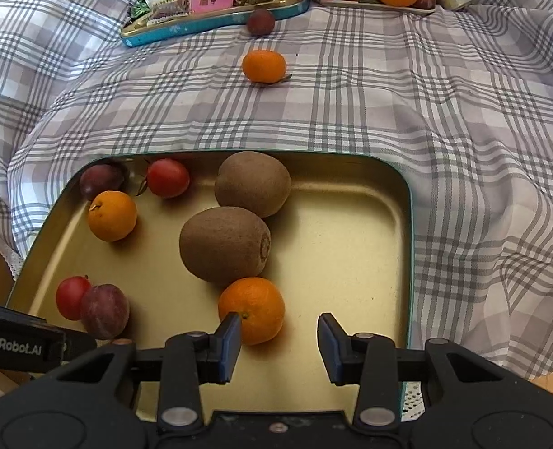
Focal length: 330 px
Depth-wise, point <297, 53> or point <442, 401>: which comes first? point <442, 401>
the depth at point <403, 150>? 0.255 m
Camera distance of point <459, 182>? 0.229 m
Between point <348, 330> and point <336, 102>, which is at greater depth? point <336, 102>
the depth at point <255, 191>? 0.232 m
